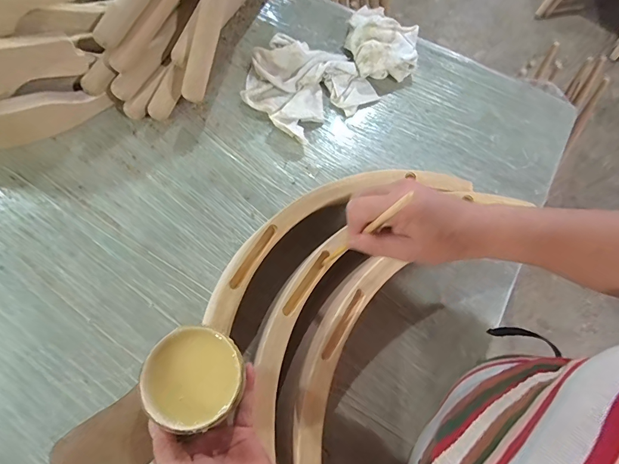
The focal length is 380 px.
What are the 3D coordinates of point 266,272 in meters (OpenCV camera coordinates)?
(-0.060, 0.057, 0.532)

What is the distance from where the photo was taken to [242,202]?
560 mm

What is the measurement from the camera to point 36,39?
499 millimetres

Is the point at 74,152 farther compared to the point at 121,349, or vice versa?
the point at 74,152

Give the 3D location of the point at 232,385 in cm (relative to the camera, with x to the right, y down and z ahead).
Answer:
(-6.1, 12.3, 30.3)

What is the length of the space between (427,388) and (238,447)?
0.257 m

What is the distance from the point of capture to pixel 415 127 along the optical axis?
0.619 meters

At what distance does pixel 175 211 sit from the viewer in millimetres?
553

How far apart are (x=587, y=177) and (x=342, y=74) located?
1463mm

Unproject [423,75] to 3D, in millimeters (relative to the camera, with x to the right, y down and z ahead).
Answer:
(200, -275, 659)

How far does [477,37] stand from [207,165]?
1.773 metres

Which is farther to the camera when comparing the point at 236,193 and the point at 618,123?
the point at 618,123

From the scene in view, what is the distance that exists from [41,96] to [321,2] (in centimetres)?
50.5

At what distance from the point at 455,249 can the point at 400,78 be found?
17.49 inches

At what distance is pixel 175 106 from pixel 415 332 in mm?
502

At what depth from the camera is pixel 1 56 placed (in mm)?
477

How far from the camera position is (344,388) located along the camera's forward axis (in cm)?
47.0

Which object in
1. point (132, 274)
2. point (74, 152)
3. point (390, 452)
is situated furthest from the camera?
point (74, 152)

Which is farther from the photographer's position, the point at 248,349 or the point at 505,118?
the point at 505,118

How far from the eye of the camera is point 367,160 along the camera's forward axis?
0.595 metres

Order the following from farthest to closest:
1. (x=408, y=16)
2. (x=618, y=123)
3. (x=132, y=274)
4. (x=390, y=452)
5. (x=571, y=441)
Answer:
(x=408, y=16) > (x=618, y=123) > (x=132, y=274) > (x=390, y=452) > (x=571, y=441)

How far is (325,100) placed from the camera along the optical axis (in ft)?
2.062

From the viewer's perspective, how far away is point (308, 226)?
0.561m
